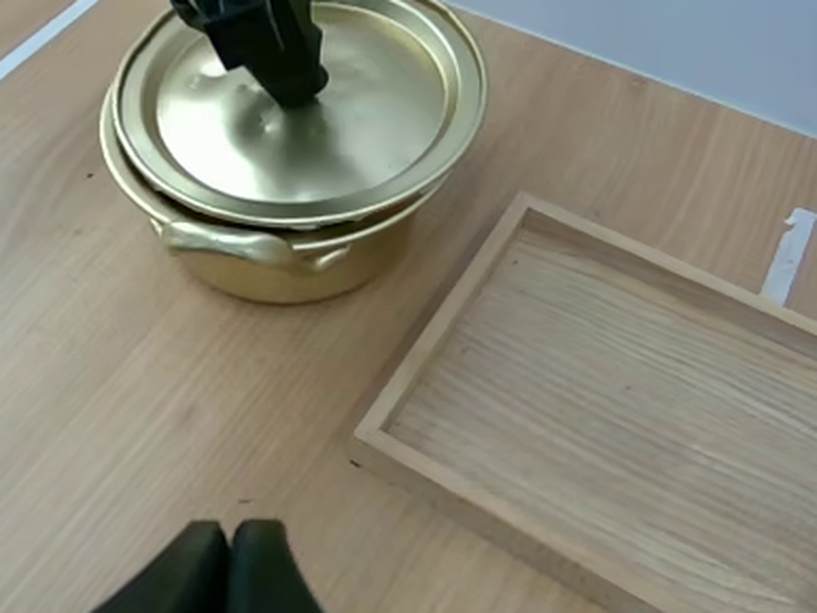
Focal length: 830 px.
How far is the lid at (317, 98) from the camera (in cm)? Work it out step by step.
True size ≈ 16.7 cm
Opposite edges: (128, 157), (476, 49)
Size in pixels = √((476 - 128)² + (157 - 49)²) = 364 px
Depth = focal length · true size / size in pixels = 830 · 16.7 / 364 = 38.1 cm
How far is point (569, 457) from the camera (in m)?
0.347
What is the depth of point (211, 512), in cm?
34.4
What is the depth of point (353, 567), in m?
0.330
